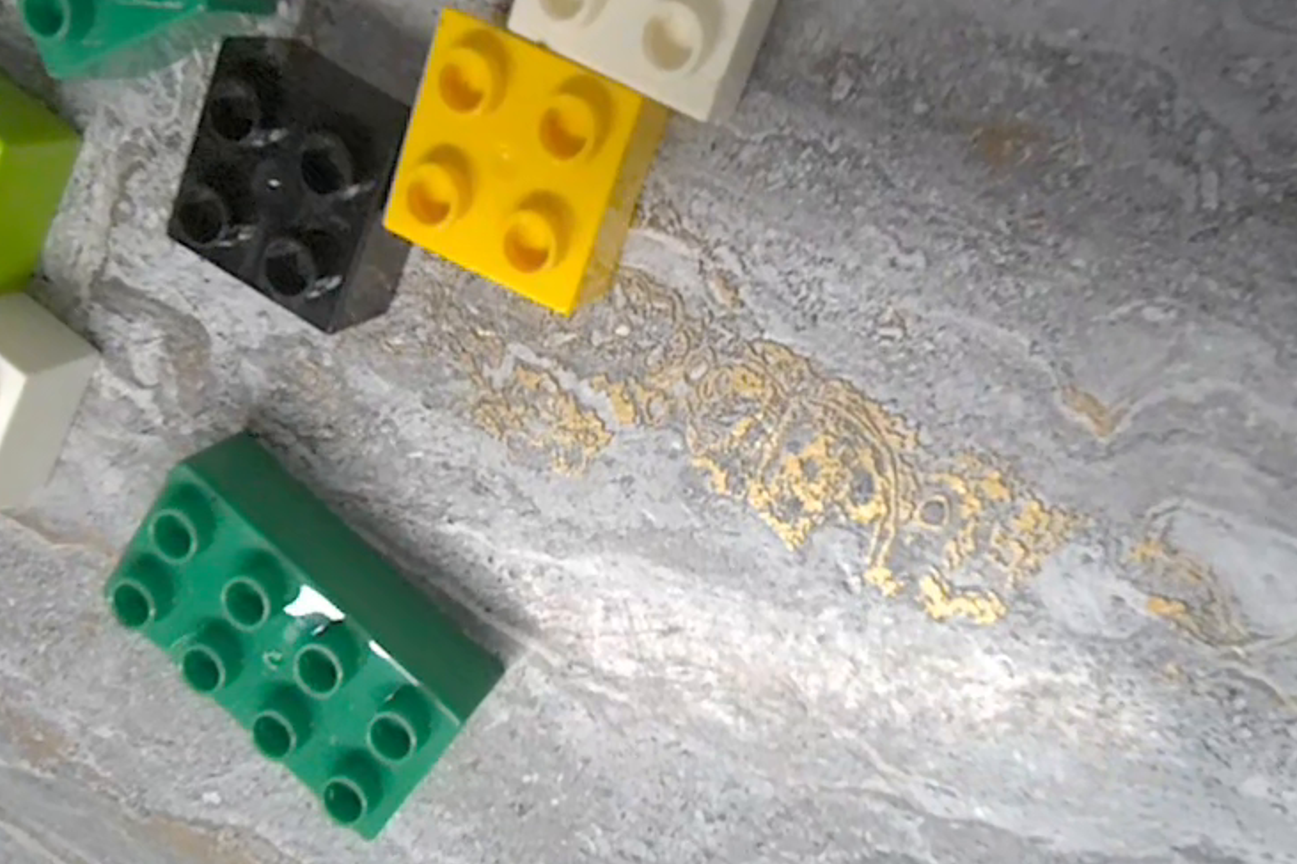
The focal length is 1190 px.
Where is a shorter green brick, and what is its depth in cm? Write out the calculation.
Location: (300, 632)
Edge pixels: (156, 504), (438, 759)
Size in pixels = √((438 - 156)² + (759 - 504)²) = 380 px
Actual size ≈ 6.2 cm
Distance from the camera = focal length · actual size / size in pixels = 1190 · 6.2 / 380 = 19.4 cm
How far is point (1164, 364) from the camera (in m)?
0.17
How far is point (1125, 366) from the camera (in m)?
0.17
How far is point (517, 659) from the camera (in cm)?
21.4
